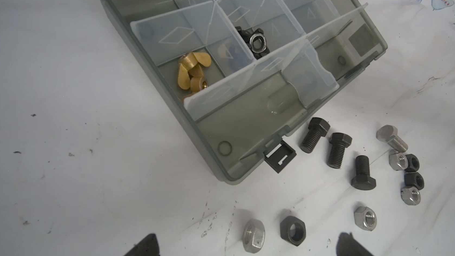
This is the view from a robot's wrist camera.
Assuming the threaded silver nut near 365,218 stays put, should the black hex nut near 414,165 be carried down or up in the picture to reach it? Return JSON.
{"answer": "down"}
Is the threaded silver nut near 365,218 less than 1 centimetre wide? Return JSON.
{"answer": false}
